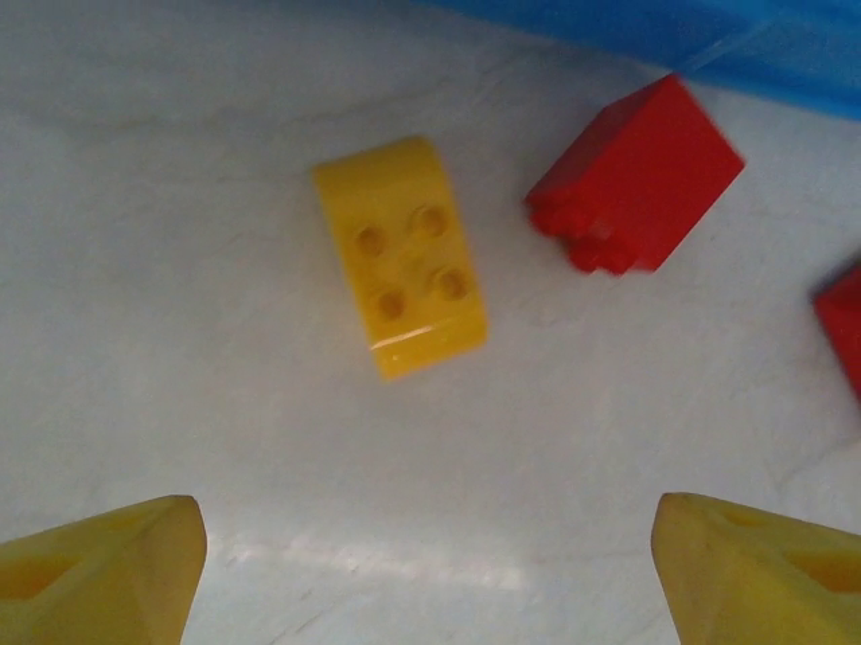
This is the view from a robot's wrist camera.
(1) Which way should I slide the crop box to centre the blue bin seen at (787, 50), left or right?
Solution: right
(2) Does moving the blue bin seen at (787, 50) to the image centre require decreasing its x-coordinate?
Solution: yes
